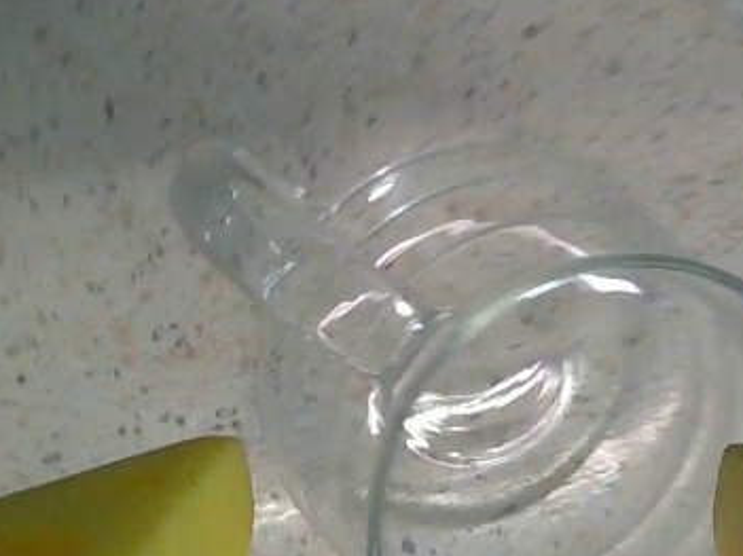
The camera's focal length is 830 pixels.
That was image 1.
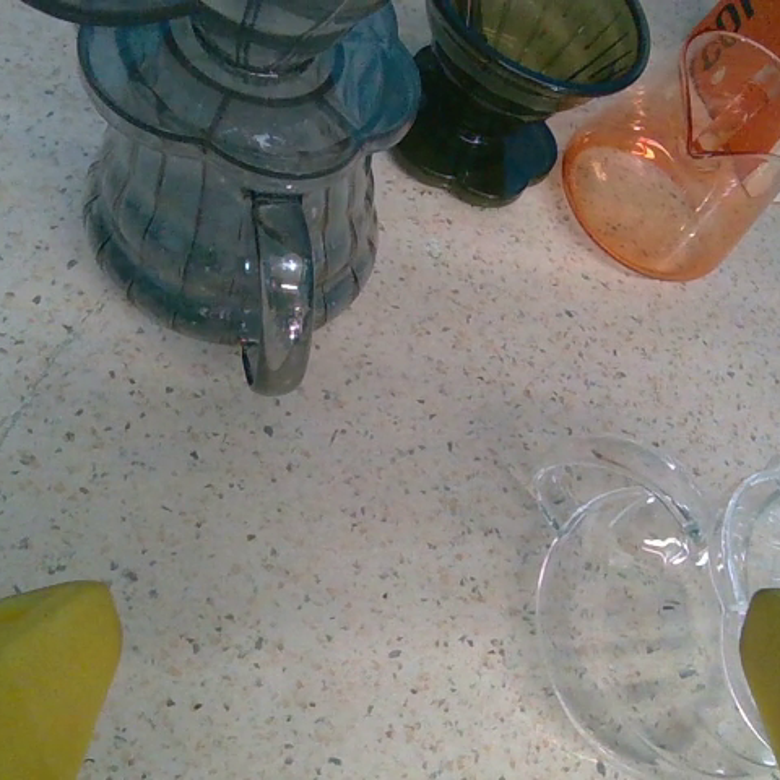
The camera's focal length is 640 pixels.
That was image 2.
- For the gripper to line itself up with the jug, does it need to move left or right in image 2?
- Right.
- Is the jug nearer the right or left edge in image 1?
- Right.
